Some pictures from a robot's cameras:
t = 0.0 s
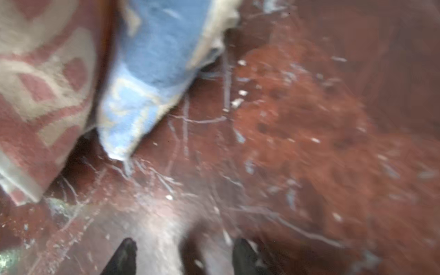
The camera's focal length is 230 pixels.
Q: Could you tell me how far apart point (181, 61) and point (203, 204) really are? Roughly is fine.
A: Roughly 6 centimetres.
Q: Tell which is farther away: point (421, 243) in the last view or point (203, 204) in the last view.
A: My answer is point (203, 204) in the last view.
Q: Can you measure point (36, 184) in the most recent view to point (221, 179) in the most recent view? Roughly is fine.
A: Straight line: 10 centimetres.
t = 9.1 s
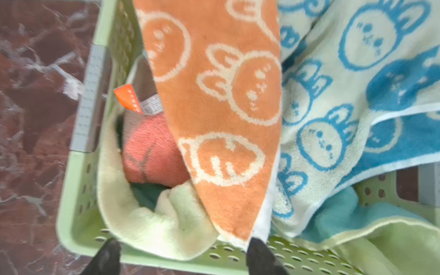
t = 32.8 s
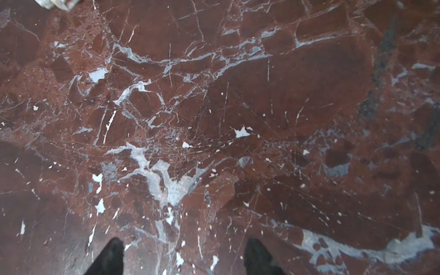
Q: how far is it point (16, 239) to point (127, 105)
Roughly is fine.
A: About 16 centimetres, straight-line.
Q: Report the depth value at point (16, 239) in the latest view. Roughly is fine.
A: The depth is 20 centimetres.
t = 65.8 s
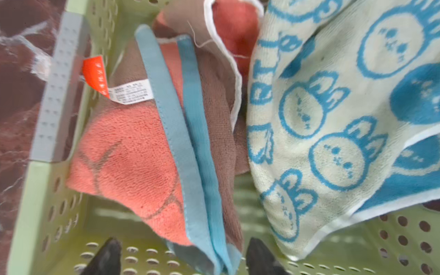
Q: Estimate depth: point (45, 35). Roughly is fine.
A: The depth is 18 centimetres.
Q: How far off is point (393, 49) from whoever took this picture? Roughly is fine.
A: Approximately 19 centimetres.
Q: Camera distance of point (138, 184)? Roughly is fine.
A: Looks like 14 centimetres.
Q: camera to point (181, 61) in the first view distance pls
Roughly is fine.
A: Roughly 8 centimetres from the viewpoint.
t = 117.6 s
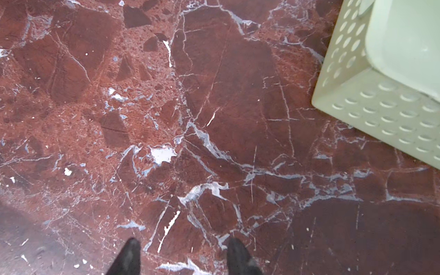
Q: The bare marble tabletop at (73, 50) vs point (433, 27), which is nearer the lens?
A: It looks like the bare marble tabletop at (73, 50) is nearer.
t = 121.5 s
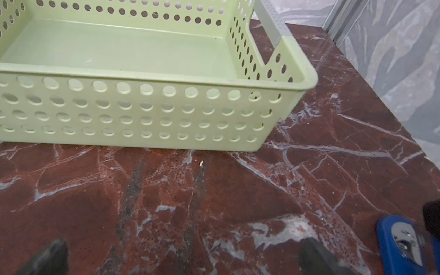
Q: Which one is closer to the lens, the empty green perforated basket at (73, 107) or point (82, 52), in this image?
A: Closer: the empty green perforated basket at (73, 107)
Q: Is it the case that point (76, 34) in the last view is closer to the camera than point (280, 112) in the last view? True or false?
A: false
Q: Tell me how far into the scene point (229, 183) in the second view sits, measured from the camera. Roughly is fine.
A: Its depth is about 17 centimetres.
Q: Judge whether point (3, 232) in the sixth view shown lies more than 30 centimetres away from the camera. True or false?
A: false
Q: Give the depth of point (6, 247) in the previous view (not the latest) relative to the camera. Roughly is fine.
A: Roughly 16 centimetres.
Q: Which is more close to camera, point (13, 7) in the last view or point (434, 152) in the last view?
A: Point (13, 7) in the last view, I think.
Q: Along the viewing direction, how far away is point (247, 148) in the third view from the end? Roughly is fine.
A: Estimated at 20 centimetres.
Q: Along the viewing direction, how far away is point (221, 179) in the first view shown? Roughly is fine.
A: Roughly 11 centimetres.
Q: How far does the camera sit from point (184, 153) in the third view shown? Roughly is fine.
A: About 21 centimetres from the camera.
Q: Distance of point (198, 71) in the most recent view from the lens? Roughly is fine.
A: 28 centimetres from the camera.
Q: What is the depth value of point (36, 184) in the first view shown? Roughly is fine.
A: Looks like 11 centimetres.
